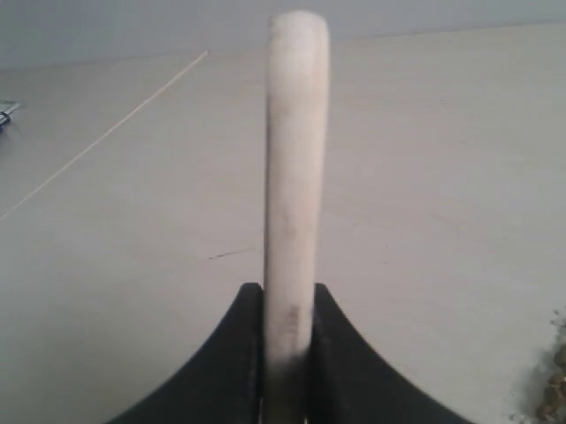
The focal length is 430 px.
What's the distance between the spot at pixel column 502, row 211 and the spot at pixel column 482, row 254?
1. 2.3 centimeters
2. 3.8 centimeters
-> 2
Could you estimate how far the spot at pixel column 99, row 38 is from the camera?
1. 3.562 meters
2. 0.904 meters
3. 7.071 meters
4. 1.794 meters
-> 2
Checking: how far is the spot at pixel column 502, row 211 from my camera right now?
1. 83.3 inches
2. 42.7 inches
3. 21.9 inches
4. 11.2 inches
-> 4
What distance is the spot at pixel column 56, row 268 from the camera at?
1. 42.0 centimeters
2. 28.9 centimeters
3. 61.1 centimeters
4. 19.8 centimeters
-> 1
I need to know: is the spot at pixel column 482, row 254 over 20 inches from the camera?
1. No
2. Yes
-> 1
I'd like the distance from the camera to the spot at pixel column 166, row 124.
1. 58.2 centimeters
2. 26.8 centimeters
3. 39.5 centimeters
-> 1
